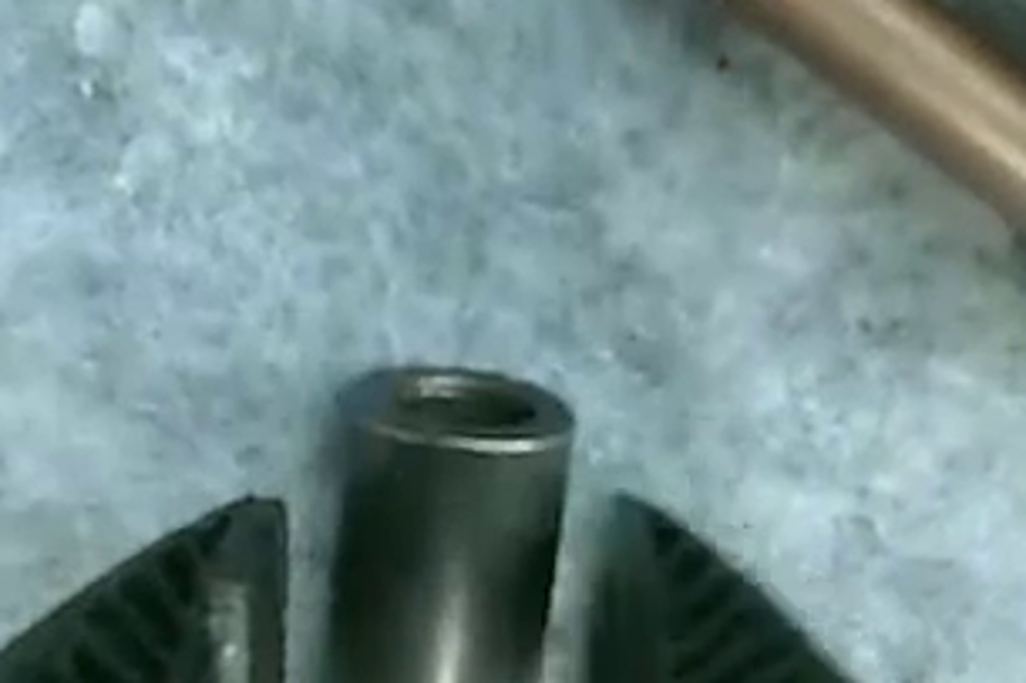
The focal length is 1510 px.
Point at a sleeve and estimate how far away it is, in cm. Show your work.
Position in the image: (442, 644)
Edges: (326, 598), (551, 620)
Size in pixels = sqrt((551 - 326)^2 + (620 - 598)^2) = 226 px
Real size: about 1.7 cm
Depth = focal length * real size / size in pixels = 1510 * 1.7 / 226 = 11.4 cm
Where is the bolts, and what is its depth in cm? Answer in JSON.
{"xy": [872, 95], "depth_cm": 11.0}
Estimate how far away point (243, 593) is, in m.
0.109
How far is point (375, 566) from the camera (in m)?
0.112
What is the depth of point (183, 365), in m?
0.123
